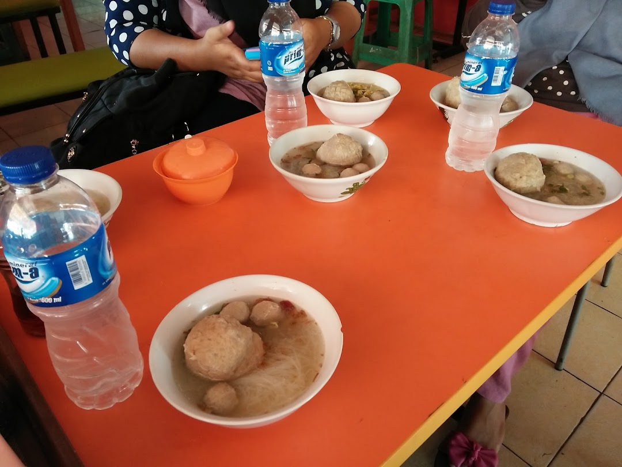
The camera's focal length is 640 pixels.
| width (the white ceramic bowl at (224,295)) | 17 centimetres |
| farther from camera (the blue bottle label at (67,272) vs the black handbag) | The black handbag |
| width (the large meatball at (220,348)) | 7 centimetres |
| approx. length of the orange jar lid | 9 centimetres |
